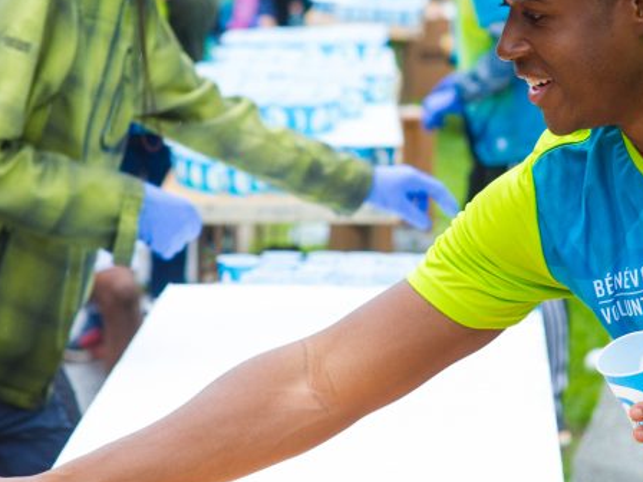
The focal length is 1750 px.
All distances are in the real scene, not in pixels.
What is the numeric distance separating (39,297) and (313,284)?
0.92 m

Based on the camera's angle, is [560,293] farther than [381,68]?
No

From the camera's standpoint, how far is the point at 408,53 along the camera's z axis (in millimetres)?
13552

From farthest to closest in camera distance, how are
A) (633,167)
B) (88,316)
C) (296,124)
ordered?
(88,316) > (296,124) > (633,167)

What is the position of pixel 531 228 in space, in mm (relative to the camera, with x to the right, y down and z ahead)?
(316, -18, 2618)

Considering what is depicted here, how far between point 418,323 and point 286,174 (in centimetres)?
213

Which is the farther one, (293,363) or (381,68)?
(381,68)

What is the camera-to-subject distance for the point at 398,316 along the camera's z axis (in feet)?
8.82

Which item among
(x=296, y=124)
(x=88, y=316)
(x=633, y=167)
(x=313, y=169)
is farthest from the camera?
(x=88, y=316)

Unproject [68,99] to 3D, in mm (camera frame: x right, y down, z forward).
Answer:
(-559, -313, 3876)

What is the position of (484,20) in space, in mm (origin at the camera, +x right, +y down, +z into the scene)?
(605, -819, 6462)

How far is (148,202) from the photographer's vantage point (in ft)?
13.2

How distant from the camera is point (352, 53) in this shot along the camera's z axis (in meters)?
8.58

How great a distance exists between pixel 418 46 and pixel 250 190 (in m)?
7.40

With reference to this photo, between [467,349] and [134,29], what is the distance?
1750 millimetres

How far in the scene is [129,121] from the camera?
13.9ft

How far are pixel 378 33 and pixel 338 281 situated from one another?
5.25m

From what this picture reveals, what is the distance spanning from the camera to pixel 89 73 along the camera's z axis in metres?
3.91

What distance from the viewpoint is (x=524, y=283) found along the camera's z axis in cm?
268

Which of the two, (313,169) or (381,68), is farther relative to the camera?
(381,68)

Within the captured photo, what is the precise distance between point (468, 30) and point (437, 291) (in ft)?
15.3

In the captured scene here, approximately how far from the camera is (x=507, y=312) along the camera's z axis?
269 centimetres

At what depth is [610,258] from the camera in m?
2.55
